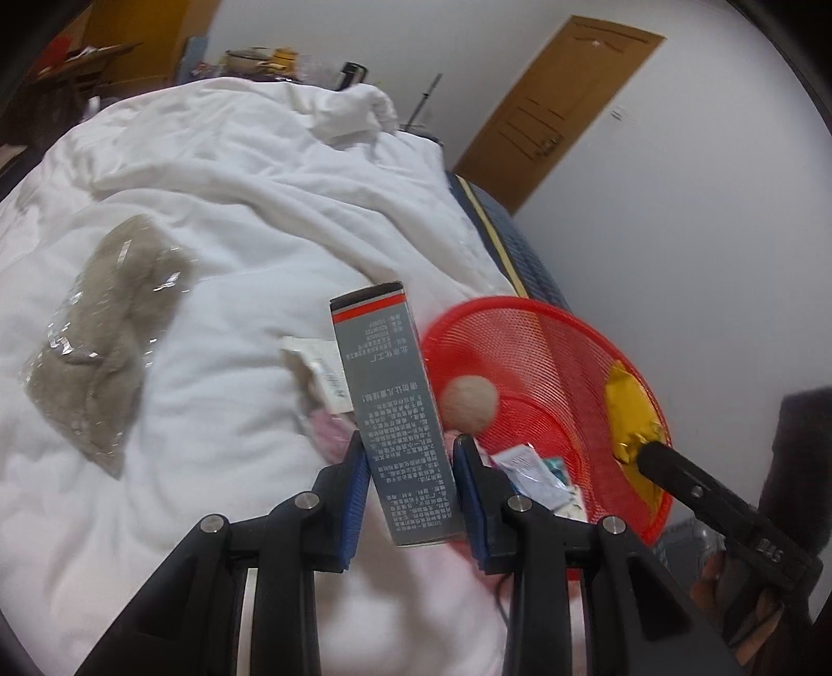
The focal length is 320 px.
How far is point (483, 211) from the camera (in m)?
1.143
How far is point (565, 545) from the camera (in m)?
0.065
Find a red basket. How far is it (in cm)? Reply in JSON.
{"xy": [547, 362], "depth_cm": 41.0}
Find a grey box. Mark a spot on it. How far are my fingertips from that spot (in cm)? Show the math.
Where the fingertips would meet: pixel (410, 441), depth ≈ 13.1 cm
Grey box: pixel (397, 416), depth ≈ 10.5 cm
Ahead = object depth - fingertip depth = 10.5 - 13.1 = -2.6 cm
Right of the fingertips ≈ -0.4 cm
Down from the fingertips ≈ -1.5 cm
Total distance = √(ahead² + right² + down²) = √((-2.6)² + (-0.4)² + (-1.5)²) = 3.0 cm
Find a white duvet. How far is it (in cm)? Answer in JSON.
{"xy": [296, 195], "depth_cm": 33.3}
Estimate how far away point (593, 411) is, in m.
0.391
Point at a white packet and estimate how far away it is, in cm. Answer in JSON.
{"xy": [521, 460], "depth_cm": 30.6}
